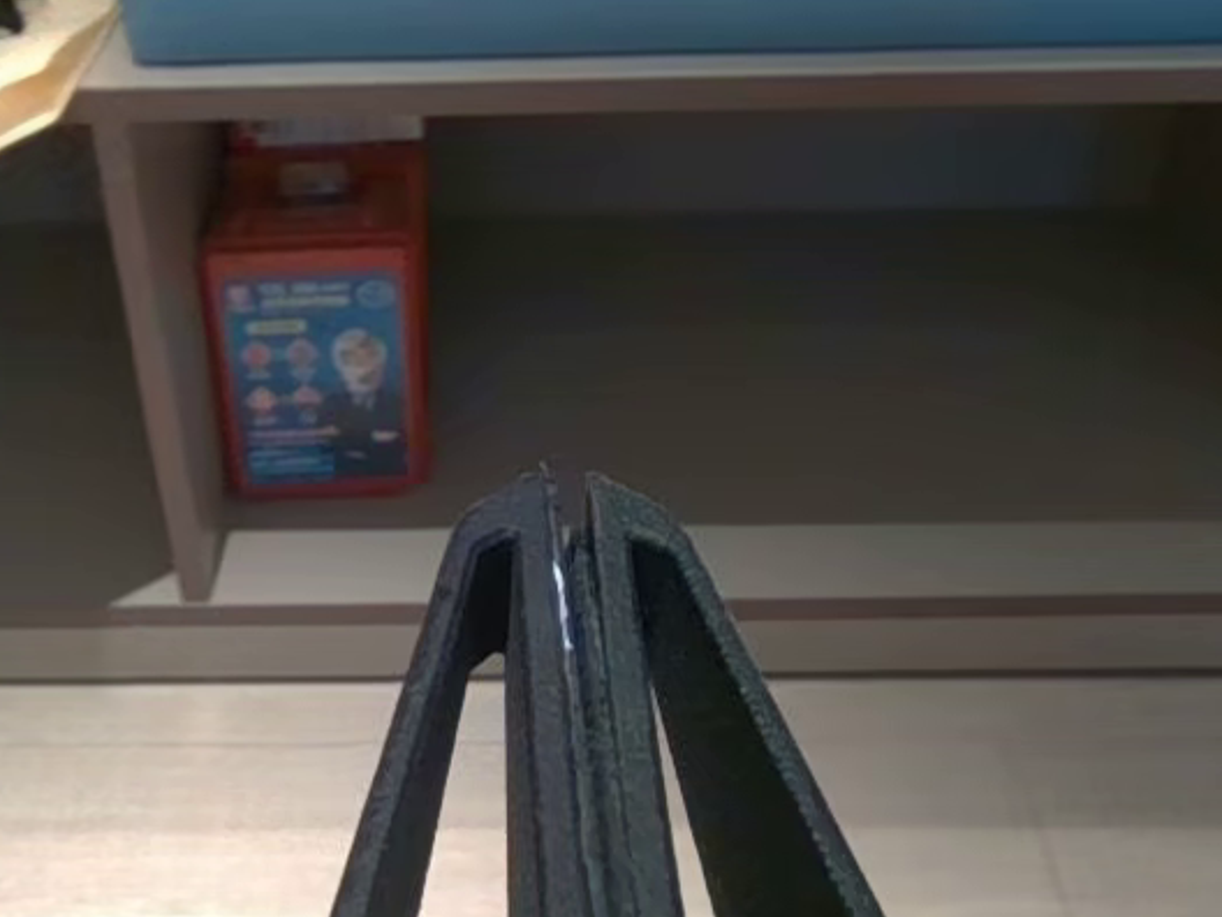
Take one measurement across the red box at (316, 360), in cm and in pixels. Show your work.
True size ≈ 19.7 cm
Endpoints: (314, 199), (319, 495)
Size in the image = √((319 - 314)² + (495 - 199)²) = 296 px
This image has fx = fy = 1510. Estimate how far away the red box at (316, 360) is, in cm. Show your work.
Depth = focal length × true size / size in the image = 1510 × 19.7 / 296 = 100.5 cm
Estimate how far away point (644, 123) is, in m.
1.25
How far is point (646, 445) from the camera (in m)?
1.07
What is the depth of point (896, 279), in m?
1.21
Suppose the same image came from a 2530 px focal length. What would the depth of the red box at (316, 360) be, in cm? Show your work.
Depth = focal length × true size / size in the image = 2530 × 19.7 / 296 = 168.4 cm
